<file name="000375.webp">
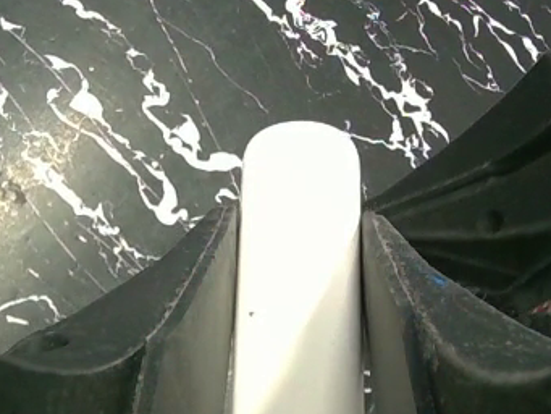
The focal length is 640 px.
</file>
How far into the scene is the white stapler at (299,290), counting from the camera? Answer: approximately 13.3 centimetres
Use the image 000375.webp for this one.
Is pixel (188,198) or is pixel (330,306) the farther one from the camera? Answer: pixel (188,198)
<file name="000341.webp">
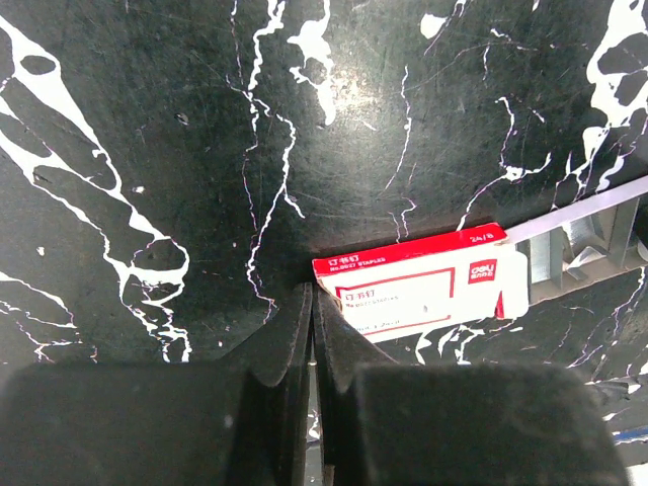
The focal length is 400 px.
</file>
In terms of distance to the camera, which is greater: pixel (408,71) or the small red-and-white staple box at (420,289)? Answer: the small red-and-white staple box at (420,289)
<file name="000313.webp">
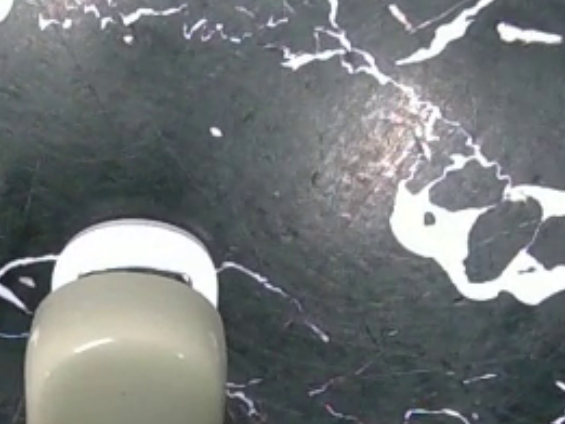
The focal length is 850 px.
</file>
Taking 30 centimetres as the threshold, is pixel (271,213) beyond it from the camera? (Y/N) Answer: N
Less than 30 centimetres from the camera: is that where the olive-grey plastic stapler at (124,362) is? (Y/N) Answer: Y
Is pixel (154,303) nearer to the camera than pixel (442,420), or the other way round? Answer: pixel (154,303)
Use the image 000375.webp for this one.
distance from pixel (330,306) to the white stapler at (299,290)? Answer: approximately 0.7 centimetres
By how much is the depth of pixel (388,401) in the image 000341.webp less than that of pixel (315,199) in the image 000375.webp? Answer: 10.4 centimetres
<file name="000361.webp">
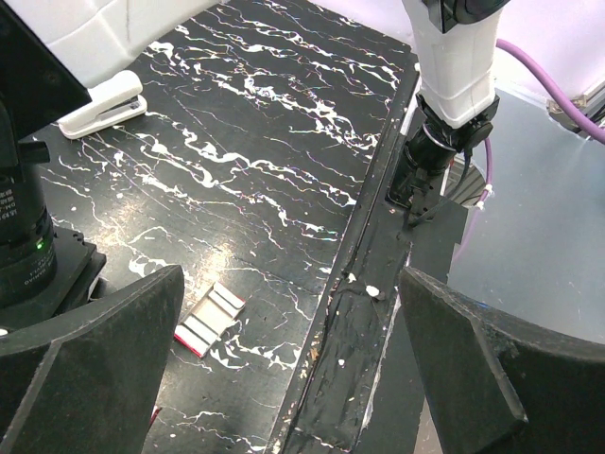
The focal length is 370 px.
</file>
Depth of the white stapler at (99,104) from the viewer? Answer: approximately 42.7 centimetres
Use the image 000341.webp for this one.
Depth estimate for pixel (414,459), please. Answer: approximately 2.9 centimetres
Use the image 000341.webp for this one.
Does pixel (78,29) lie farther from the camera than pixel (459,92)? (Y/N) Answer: N
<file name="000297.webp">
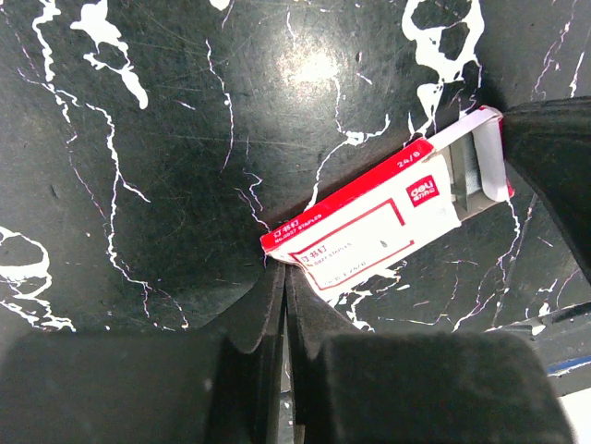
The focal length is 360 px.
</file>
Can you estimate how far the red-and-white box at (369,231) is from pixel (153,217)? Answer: approximately 7.6 centimetres
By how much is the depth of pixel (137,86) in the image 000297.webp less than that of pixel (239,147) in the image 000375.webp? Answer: 30.9 centimetres
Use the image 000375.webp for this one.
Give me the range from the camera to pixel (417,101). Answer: approximately 48.4 centimetres
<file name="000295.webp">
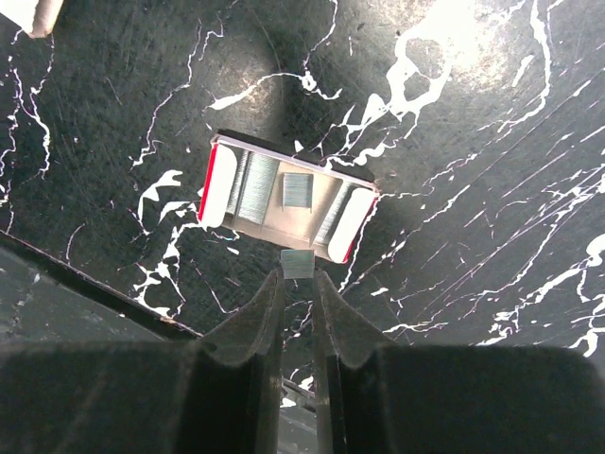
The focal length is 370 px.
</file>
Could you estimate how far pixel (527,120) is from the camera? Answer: approximately 14.3 centimetres
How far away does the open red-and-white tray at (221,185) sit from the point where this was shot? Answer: approximately 15.1 centimetres
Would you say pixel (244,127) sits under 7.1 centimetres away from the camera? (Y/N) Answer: N
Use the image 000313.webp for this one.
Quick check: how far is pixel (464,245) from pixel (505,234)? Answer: approximately 0.7 centimetres
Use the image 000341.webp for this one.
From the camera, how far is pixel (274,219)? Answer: approximately 12.9 centimetres
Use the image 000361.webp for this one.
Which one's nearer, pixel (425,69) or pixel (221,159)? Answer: pixel (425,69)
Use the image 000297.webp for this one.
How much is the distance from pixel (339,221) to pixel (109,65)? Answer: approximately 8.3 centimetres
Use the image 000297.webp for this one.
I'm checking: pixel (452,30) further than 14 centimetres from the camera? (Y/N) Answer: N
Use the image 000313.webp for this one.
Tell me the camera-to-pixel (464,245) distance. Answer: approximately 16.3 centimetres
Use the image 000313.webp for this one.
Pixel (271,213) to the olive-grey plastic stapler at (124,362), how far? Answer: approximately 5.5 centimetres
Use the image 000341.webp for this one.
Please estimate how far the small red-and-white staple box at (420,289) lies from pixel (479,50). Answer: approximately 7.7 centimetres
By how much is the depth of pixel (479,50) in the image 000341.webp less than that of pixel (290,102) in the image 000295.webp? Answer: 3.6 centimetres
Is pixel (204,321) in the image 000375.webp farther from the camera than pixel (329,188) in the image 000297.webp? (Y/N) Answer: N
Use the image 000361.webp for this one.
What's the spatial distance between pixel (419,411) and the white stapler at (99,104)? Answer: approximately 49.0 centimetres
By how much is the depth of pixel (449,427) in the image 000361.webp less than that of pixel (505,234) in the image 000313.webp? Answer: 6.2 centimetres
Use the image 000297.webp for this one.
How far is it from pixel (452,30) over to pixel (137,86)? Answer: approximately 9.3 centimetres
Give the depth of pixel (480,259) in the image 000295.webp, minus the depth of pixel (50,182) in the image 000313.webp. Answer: 2.9 centimetres
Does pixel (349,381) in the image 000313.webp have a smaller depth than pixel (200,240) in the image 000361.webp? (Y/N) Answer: Y
